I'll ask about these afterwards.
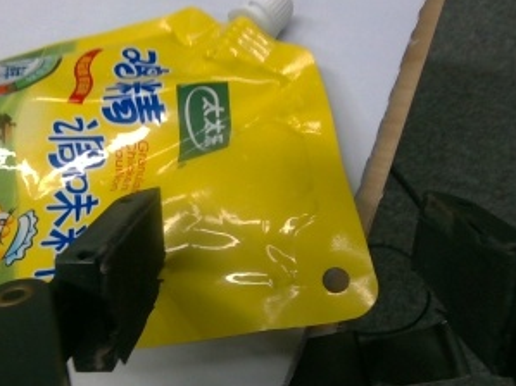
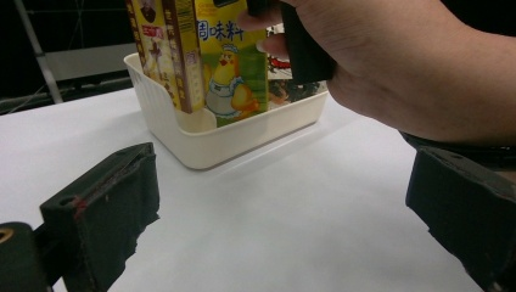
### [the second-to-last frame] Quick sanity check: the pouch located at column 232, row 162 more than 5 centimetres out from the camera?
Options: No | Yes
Yes

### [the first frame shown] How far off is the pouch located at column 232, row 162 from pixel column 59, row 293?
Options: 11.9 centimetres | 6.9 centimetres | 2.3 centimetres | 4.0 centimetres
6.9 centimetres

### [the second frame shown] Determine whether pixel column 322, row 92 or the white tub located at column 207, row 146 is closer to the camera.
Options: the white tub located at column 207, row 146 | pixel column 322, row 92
the white tub located at column 207, row 146

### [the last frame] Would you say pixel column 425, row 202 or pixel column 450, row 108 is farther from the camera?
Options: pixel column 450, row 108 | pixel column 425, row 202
pixel column 450, row 108

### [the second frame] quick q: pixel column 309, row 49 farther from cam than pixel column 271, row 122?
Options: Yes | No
No

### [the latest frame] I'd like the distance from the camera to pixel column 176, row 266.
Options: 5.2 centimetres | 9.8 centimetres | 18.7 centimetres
18.7 centimetres

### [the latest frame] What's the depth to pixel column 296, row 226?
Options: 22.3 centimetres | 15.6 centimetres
22.3 centimetres

